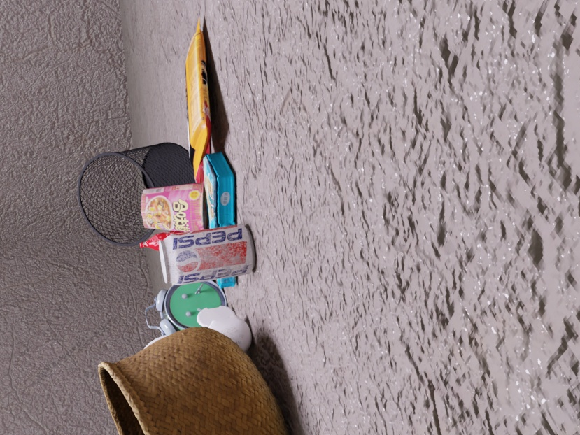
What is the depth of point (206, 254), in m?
0.94
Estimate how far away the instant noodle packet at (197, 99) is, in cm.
110.1
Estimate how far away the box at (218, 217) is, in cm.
110.0
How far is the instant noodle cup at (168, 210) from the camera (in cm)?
113.6
